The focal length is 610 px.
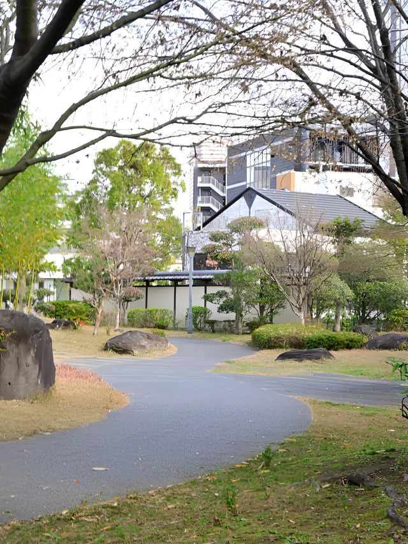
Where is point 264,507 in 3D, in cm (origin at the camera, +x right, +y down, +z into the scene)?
(41, 158, 407)

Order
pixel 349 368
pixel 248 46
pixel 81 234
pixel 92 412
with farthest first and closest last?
pixel 81 234
pixel 349 368
pixel 92 412
pixel 248 46

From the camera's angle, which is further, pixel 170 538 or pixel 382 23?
pixel 382 23

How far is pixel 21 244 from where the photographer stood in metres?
12.5

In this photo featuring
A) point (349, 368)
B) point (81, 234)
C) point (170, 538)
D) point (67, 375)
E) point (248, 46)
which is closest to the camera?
point (170, 538)

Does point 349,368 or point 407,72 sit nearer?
point 407,72

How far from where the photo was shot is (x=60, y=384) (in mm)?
10172

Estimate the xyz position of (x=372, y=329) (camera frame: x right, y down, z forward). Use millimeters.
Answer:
(7211, 2453, 25953)

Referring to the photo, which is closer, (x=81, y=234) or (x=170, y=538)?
(x=170, y=538)

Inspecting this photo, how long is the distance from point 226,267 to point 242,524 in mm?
32314

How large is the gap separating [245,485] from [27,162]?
315 cm

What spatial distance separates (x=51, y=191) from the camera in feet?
40.5

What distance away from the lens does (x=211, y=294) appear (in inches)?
1194

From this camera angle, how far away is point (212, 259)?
35812 millimetres

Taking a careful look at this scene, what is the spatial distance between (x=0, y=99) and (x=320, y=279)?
19.9 metres

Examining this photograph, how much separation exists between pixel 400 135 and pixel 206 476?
3889mm

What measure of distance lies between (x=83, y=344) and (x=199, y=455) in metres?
15.6

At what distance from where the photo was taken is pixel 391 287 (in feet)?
83.6

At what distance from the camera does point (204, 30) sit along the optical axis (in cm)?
568

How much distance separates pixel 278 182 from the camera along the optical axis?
4403 cm

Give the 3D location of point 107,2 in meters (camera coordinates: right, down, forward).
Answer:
(-0.89, -2.47, 5.57)

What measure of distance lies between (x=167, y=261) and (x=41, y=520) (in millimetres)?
35067

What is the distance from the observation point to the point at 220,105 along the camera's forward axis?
6031 millimetres
